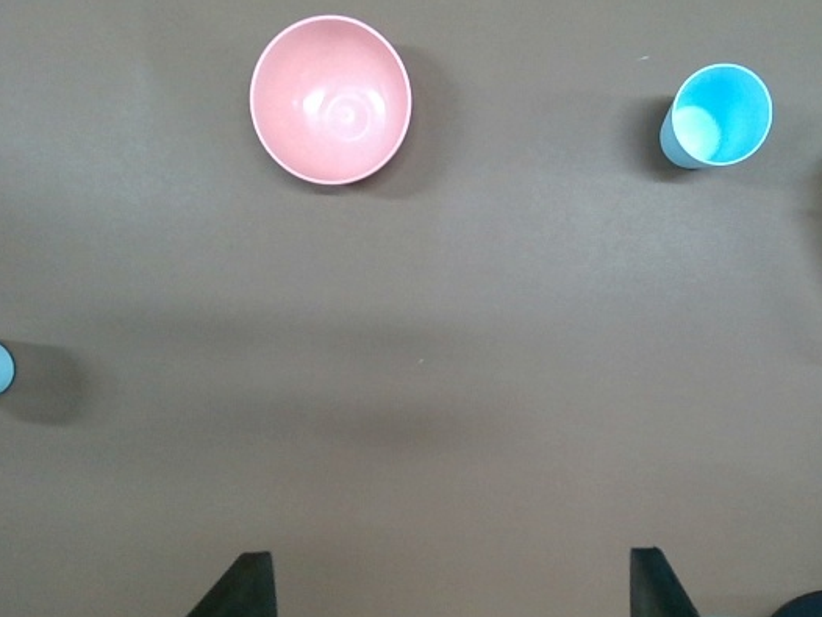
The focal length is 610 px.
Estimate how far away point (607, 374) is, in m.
0.56
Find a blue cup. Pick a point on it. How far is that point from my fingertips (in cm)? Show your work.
Where the fingertips would meet: at (454, 556), depth: about 16.4 cm
Blue cup: at (718, 122), depth: about 52.4 cm
Ahead = object depth - fingertip depth = 52.4 - 16.4 = 36.0 cm
Right of the fingertips: about 20.6 cm
Down from the fingertips: about -24.7 cm
Straight-line distance = sqrt(ahead^2 + right^2 + down^2) = sqrt(36.0^2 + 20.6^2 + (-24.7)^2) = 48.3 cm
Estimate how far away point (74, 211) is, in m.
0.56
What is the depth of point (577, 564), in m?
0.59
